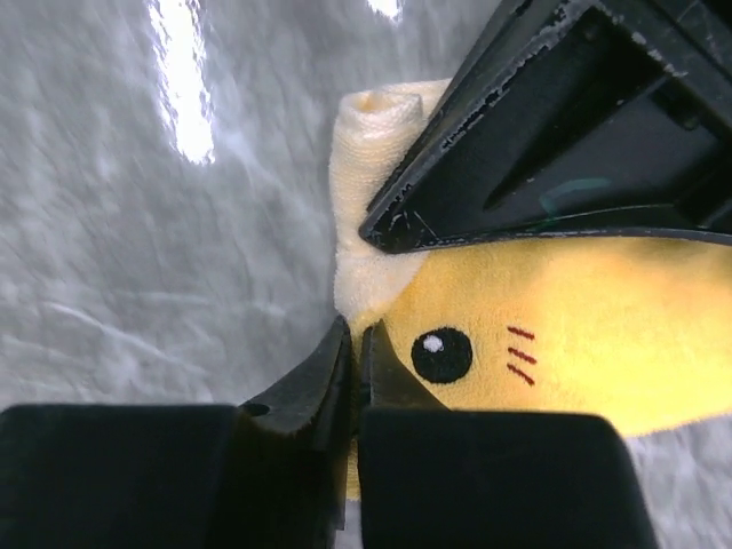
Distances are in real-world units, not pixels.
- Distance of pixel (597, 276) relative to pixel (88, 209)?
- 0.16 m.
- How far do you reckon pixel (347, 58) is from pixel (522, 243)?
- 0.08 m.
- Please identify which of pixel (695, 427) and pixel (269, 61) is nearest the camera.
- Pixel (269, 61).
